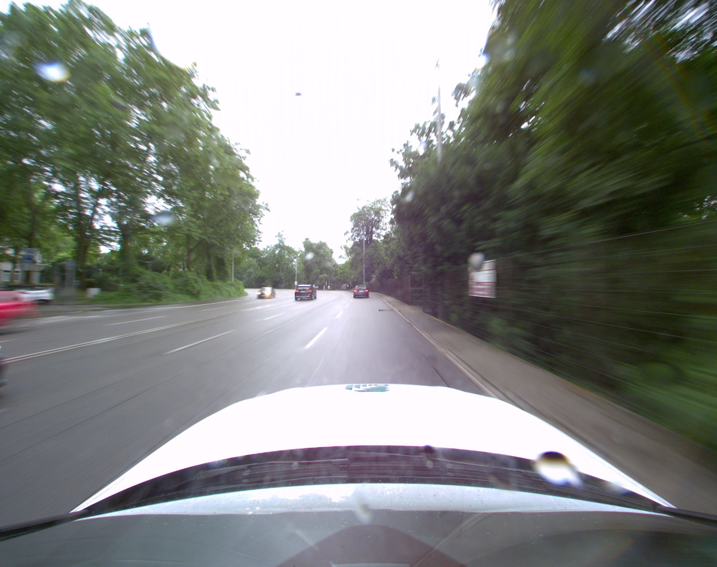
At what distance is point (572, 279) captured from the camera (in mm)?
4857

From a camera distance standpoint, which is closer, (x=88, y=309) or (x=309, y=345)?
(x=309, y=345)

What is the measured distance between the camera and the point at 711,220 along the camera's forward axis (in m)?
2.24

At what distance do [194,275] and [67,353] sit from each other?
30445 mm

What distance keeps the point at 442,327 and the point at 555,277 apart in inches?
145

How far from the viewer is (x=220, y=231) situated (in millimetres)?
33843

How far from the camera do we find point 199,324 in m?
10.8

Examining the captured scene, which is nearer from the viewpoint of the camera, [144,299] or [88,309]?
[88,309]

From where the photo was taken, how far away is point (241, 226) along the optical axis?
36014 mm

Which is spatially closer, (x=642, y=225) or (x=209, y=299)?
(x=642, y=225)

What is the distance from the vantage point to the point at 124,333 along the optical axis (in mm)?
8700

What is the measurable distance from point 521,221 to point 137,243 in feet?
161

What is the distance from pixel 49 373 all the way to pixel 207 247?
109 feet

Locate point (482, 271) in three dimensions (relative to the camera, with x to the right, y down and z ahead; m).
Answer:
(2.92, -0.25, 6.61)

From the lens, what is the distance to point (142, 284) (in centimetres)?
2502

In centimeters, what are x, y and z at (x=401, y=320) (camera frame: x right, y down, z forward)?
(158, 159, 1121)

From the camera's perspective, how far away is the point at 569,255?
15.8 feet

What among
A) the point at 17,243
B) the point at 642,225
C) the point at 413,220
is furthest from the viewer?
the point at 17,243

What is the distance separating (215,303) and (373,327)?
20.0 metres

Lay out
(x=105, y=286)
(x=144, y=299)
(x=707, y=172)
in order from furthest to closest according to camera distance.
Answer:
1. (x=105, y=286)
2. (x=144, y=299)
3. (x=707, y=172)

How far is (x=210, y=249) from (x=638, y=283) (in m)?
46.7

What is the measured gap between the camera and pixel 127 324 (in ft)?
35.5

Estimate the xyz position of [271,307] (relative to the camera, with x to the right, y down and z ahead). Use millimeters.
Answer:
(-6384, 1732, 18572)
